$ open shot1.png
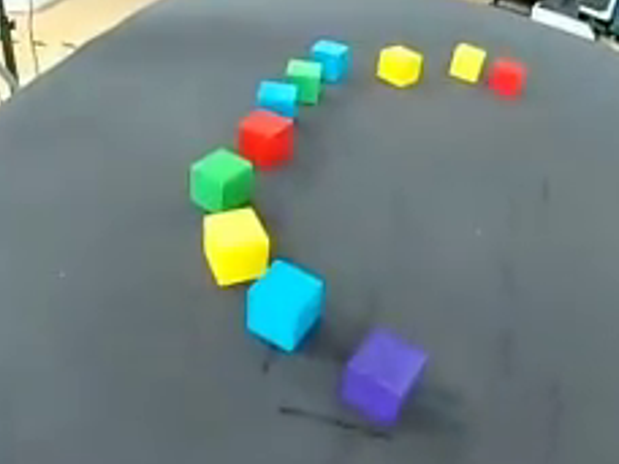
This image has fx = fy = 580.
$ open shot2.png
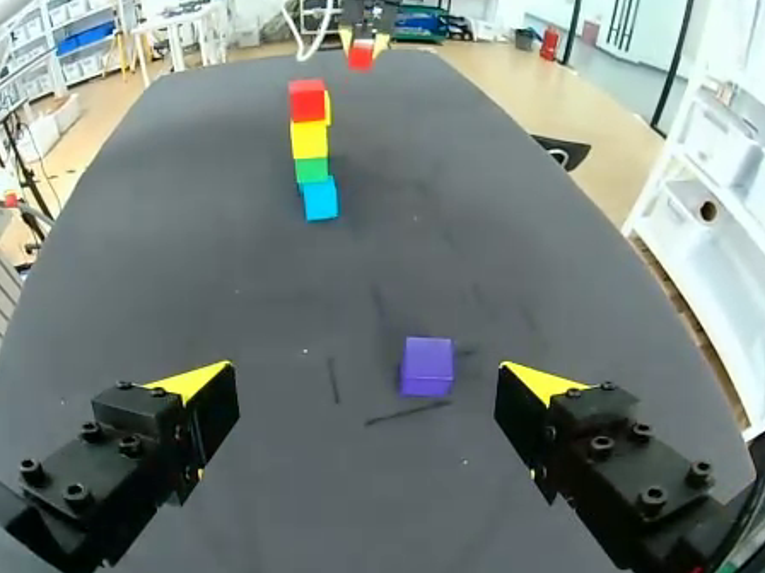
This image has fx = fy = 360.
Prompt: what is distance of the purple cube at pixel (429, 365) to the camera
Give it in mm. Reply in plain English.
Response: The purple cube at pixel (429, 365) sits about 208 millimetres away.

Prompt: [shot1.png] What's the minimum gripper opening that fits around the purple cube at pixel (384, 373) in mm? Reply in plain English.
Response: Somewhere near 33 millimetres.

